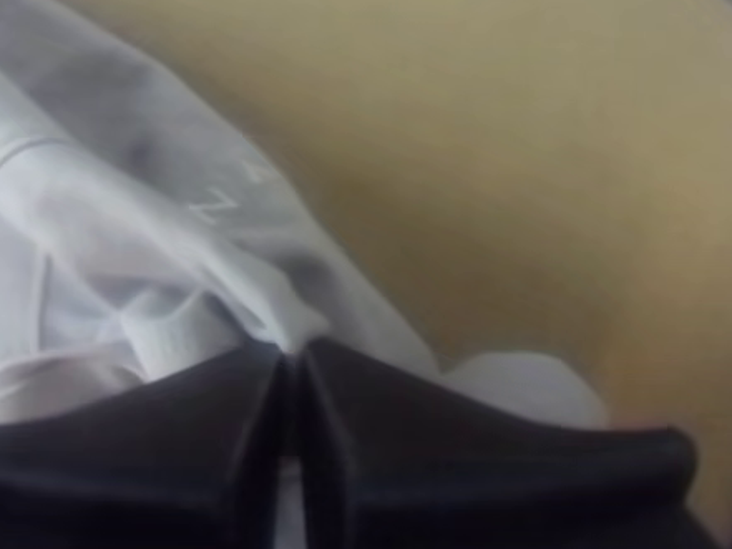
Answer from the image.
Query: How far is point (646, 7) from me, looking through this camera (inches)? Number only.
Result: 6.8
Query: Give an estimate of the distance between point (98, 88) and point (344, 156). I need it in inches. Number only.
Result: 2.9
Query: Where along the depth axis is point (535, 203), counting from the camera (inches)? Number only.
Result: 6.5
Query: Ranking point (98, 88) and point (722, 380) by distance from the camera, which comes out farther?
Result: point (722, 380)
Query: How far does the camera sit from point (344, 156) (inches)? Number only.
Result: 6.3
